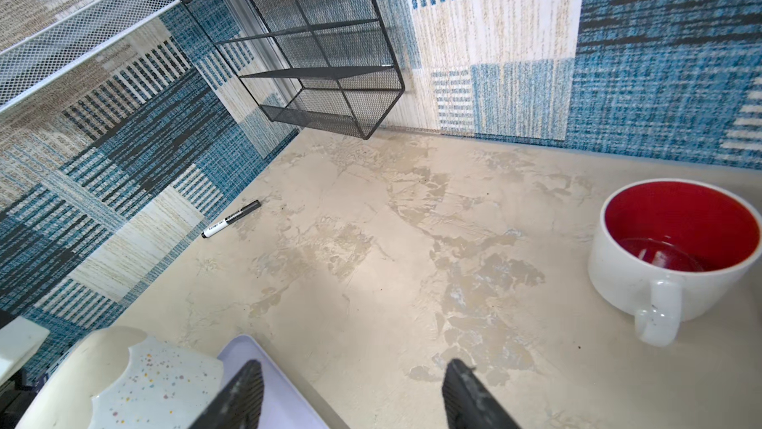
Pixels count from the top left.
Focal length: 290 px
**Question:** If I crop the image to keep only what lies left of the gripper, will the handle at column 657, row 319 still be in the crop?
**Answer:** no

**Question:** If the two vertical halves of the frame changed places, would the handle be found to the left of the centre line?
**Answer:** yes

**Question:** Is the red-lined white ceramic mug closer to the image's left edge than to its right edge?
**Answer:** no

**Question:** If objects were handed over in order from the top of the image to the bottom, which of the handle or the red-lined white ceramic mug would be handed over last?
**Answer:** the handle

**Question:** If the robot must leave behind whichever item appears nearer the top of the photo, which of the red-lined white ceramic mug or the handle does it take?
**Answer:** the handle

